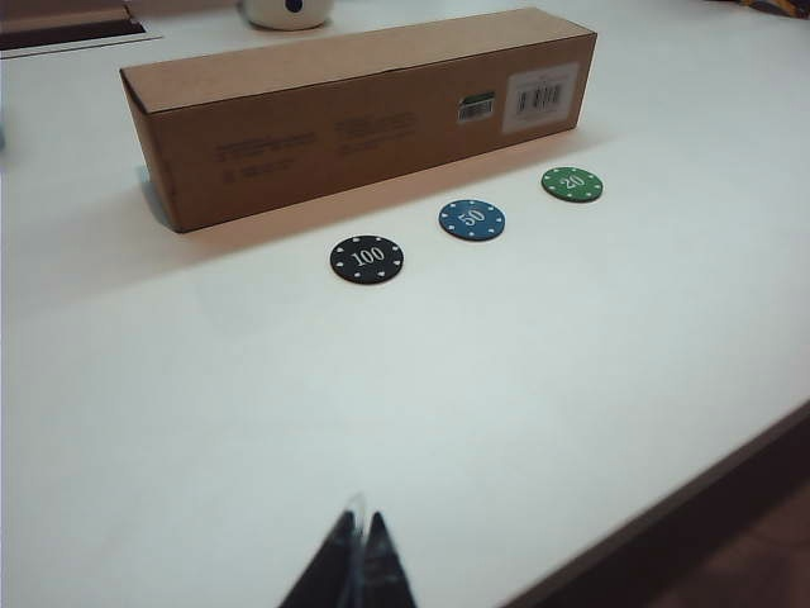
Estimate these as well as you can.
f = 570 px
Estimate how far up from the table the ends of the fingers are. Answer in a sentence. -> I'd estimate 9.8 cm.
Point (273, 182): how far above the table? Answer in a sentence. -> Its height is 1.7 cm.
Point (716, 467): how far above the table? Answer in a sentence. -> It's 0.0 cm up.
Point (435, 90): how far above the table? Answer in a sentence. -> Its height is 5.1 cm.
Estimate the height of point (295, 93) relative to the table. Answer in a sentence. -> Its height is 6.4 cm.
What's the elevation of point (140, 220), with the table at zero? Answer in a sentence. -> Its height is 0.0 cm.
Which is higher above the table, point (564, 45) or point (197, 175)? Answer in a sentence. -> Point (564, 45) is higher.
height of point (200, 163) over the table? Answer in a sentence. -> It's 3.8 cm up.
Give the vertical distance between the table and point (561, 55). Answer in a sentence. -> It's 5.6 cm up.
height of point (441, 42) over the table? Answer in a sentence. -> It's 6.7 cm up.
